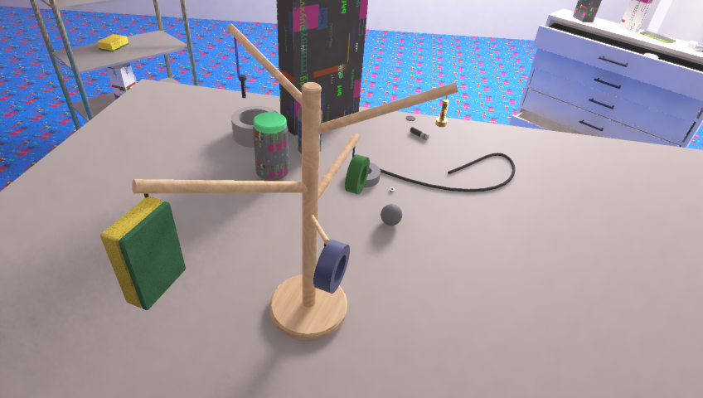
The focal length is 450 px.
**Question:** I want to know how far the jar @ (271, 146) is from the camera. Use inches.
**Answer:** 33.6

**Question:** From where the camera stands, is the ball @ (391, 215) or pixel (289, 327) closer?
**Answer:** pixel (289, 327)

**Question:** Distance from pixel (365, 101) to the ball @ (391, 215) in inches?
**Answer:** 87.6

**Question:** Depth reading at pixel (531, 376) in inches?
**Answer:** 23.9

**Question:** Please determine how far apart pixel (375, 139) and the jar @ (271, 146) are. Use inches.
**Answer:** 11.9

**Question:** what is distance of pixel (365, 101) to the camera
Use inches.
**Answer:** 115.1

